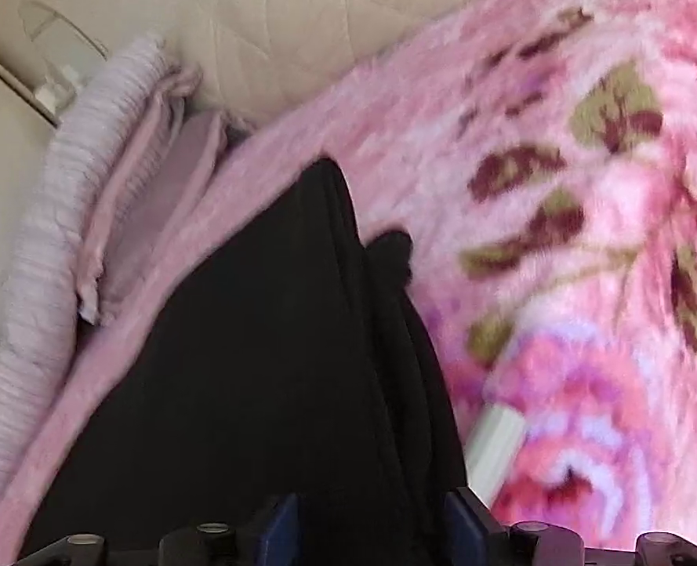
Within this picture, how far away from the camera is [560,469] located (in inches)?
8.18

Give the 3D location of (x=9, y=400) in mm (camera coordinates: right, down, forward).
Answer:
(-563, 176, 837)

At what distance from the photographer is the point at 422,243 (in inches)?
12.31

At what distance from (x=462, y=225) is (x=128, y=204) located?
2.827 ft

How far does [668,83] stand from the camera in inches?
10.37

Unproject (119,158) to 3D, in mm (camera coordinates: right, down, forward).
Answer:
(-406, -230, 974)

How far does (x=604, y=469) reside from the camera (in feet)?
0.704

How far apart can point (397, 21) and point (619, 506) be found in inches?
24.78

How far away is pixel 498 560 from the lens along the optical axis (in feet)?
0.291

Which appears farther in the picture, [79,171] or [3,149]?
[3,149]

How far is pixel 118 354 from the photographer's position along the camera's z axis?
30.32 inches

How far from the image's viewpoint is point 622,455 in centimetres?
21.9

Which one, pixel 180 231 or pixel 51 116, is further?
pixel 51 116

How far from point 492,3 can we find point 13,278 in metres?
0.837

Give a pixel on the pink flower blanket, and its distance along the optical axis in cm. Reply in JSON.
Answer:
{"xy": [680, 211], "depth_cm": 24.7}

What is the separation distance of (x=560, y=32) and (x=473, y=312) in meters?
0.247

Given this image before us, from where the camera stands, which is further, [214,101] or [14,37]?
[14,37]

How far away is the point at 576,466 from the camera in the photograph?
0.689 ft
